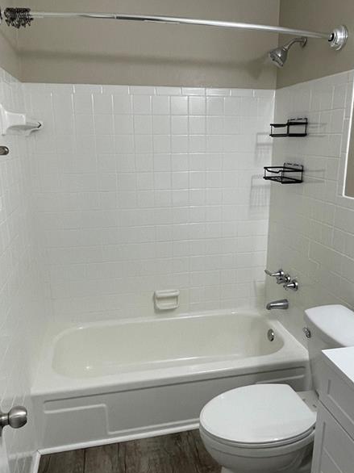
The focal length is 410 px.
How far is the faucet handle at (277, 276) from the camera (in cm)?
250.6
